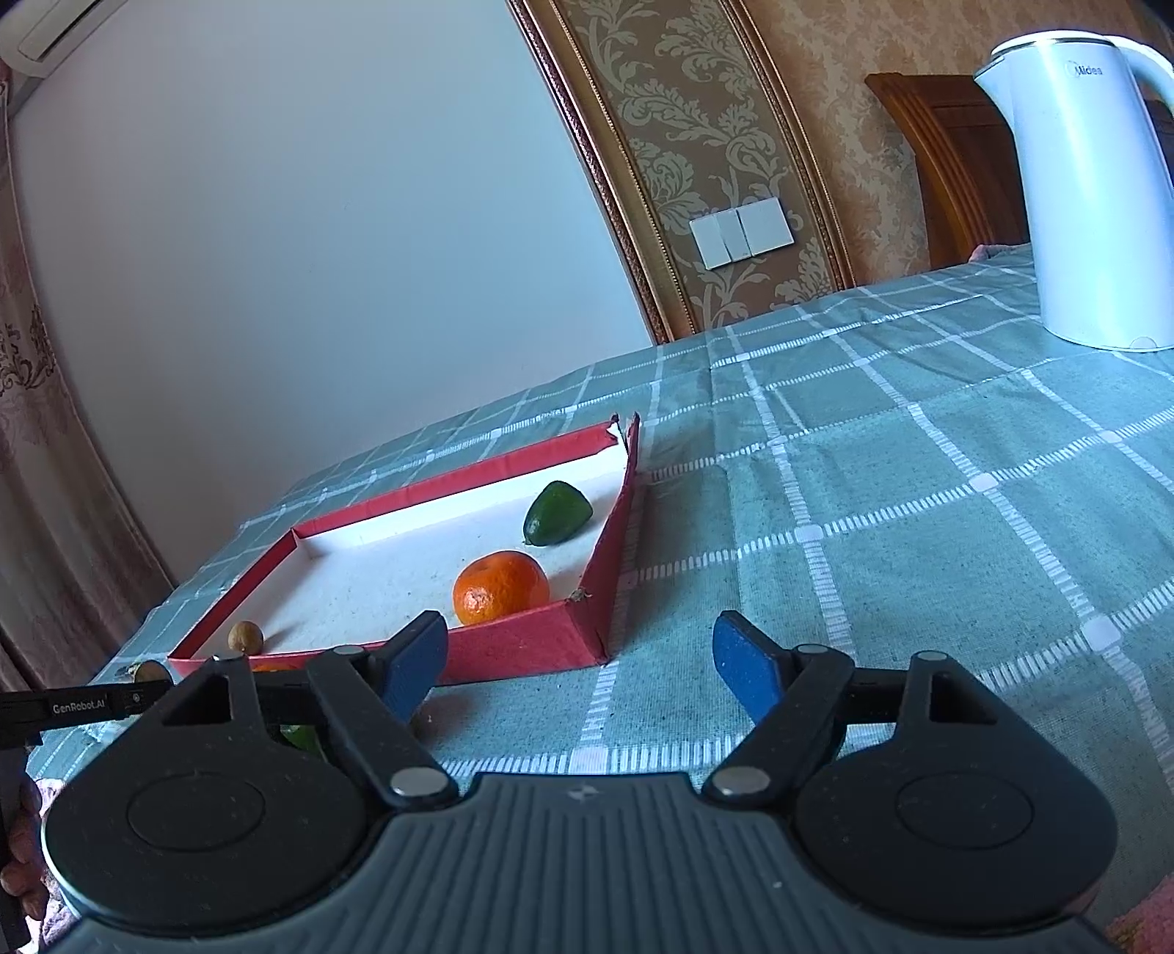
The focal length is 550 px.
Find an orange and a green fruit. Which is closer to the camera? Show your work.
Orange: pixel (499, 584), depth ≈ 23.7 cm
Green fruit: pixel (560, 511), depth ≈ 30.4 cm
Comparison: 23.7 < 30.4
Answer: orange
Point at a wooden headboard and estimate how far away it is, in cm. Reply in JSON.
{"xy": [963, 147], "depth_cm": 72.3}
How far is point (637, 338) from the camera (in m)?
0.92
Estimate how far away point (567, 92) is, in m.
0.72
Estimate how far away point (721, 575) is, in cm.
23.2
